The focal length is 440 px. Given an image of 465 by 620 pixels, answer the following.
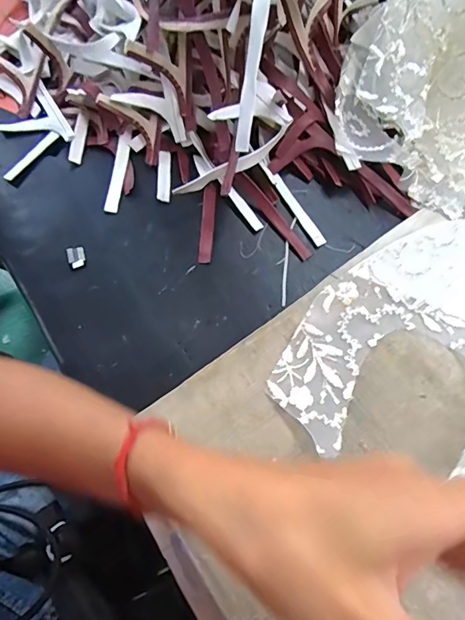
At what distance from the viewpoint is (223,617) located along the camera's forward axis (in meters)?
0.27

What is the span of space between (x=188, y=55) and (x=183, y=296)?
7.65 inches

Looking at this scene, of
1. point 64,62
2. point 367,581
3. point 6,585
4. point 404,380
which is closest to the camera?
point 367,581

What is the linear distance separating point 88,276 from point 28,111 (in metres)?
0.17

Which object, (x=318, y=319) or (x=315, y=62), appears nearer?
(x=318, y=319)

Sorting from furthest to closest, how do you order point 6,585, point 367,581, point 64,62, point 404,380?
point 64,62, point 6,585, point 404,380, point 367,581

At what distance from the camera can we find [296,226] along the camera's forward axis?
1.218 ft

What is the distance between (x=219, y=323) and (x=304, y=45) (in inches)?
9.26

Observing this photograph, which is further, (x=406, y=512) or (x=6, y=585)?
(x=6, y=585)

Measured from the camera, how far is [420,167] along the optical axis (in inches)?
14.73

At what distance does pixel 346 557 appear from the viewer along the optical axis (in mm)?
145

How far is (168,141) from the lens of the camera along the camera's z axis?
15.10 inches

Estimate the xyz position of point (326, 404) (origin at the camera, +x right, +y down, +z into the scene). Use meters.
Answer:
(0.063, 0.063, 0.296)

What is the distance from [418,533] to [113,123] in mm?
369

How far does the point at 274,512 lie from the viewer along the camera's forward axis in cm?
15.4

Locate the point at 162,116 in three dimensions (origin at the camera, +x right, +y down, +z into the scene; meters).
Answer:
(-0.060, -0.165, 0.375)

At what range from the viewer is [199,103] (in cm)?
37.3

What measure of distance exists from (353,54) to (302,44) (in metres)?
0.05

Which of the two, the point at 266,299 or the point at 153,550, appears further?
the point at 153,550

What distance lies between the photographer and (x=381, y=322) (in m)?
0.32

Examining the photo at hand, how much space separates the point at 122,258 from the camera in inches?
13.96

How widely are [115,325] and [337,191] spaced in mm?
223

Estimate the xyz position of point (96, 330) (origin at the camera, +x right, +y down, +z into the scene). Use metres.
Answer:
(-0.104, 0.016, 0.337)
